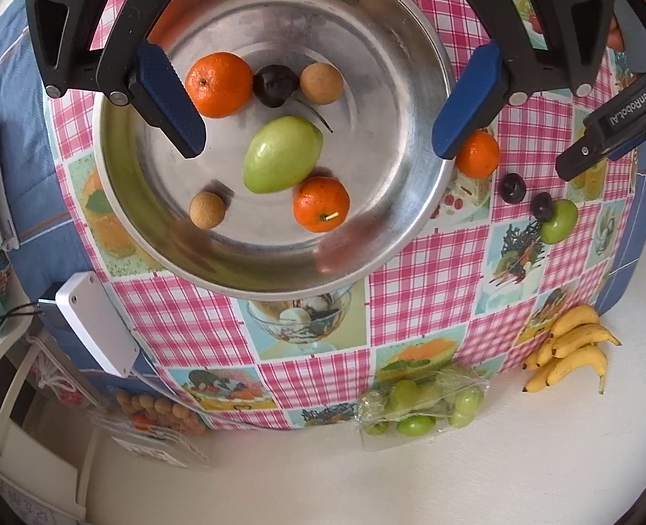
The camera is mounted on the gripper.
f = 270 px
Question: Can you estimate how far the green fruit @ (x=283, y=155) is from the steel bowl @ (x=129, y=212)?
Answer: 0.11 m

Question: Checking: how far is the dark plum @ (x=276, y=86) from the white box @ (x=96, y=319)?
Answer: 0.26 m

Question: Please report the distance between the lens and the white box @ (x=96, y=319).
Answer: 0.20 m

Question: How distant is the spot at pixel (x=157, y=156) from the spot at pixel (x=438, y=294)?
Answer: 0.28 m

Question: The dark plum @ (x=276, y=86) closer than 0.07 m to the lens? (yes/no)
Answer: no

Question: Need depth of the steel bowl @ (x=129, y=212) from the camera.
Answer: 0.15 m

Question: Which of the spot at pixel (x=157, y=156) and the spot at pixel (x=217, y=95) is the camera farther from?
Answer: the spot at pixel (x=157, y=156)

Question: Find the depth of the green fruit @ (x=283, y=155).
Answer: 0.14 m

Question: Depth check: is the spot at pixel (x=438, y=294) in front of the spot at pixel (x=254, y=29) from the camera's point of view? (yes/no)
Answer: no

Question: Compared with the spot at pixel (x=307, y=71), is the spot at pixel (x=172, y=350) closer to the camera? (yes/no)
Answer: no

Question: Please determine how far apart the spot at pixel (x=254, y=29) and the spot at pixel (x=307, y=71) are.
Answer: 0.05 m

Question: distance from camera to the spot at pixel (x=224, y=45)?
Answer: 0.13 m

